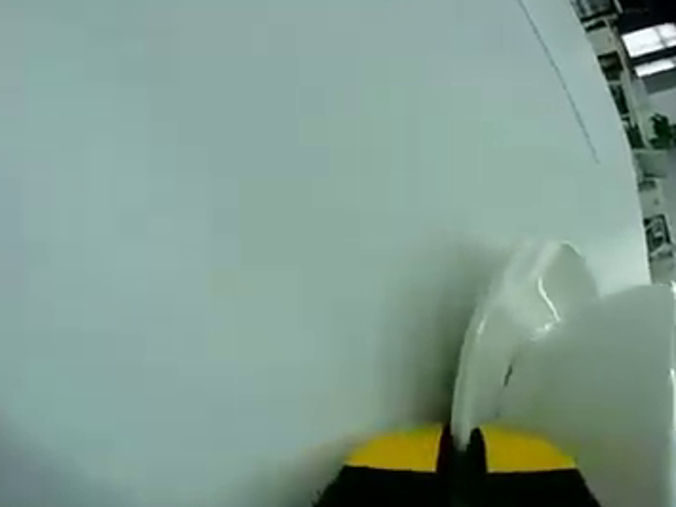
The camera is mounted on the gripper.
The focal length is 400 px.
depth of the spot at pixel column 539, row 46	32 cm
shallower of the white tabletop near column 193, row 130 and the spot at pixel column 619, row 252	the white tabletop near column 193, row 130
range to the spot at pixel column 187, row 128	9 cm
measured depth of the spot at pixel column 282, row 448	9 cm
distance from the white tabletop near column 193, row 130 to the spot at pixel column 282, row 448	7 cm
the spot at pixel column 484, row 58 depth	21 cm
